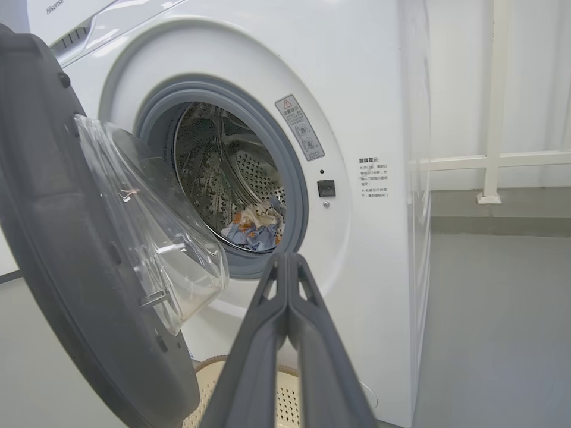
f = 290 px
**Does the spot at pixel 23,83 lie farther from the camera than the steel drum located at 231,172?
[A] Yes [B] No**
B

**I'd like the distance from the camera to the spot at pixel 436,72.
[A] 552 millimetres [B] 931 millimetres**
B

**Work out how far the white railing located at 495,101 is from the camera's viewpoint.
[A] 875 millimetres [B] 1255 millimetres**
A

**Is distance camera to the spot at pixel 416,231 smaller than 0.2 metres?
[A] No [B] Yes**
A

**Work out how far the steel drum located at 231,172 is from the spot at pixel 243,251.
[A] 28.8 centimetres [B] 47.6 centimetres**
A

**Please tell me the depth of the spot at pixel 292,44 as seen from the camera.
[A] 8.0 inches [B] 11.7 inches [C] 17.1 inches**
B

